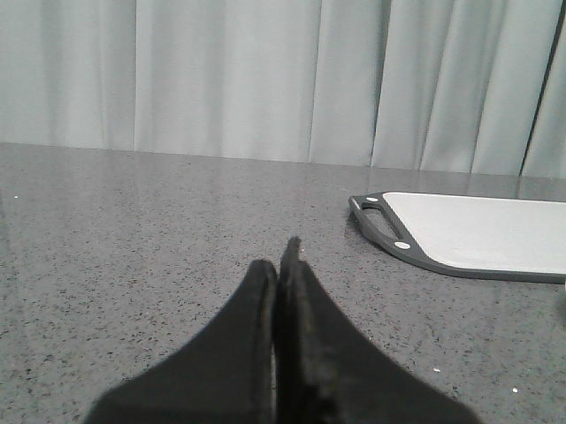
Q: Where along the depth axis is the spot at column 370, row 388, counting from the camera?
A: Approximately 6.2 cm.
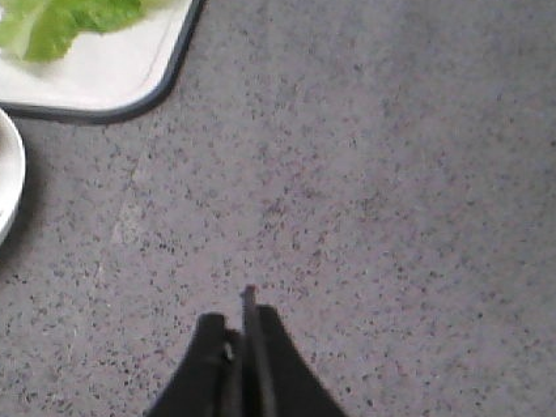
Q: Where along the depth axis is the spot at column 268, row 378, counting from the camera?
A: Approximately 8.9 cm.
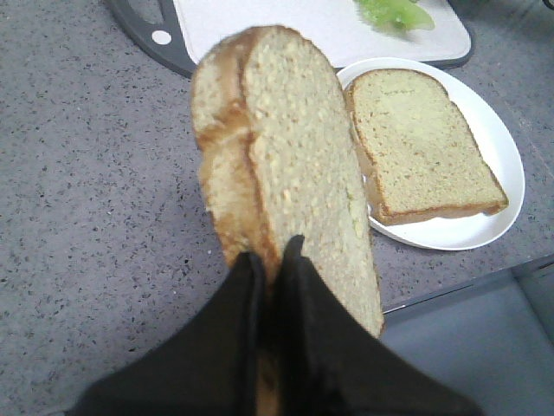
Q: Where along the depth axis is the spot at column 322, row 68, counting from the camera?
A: Approximately 16.6 cm.
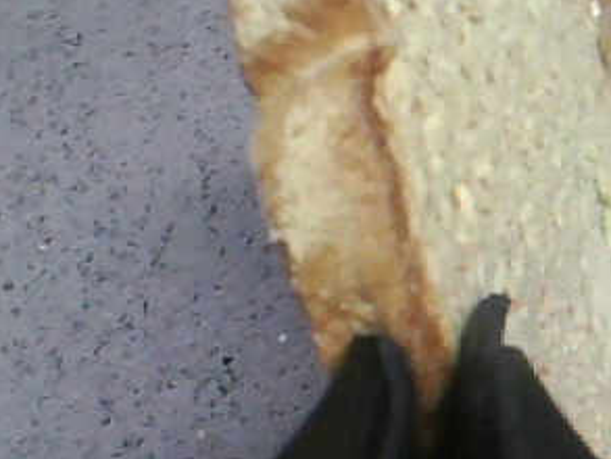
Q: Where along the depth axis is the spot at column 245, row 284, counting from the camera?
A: Approximately 29.4 cm.
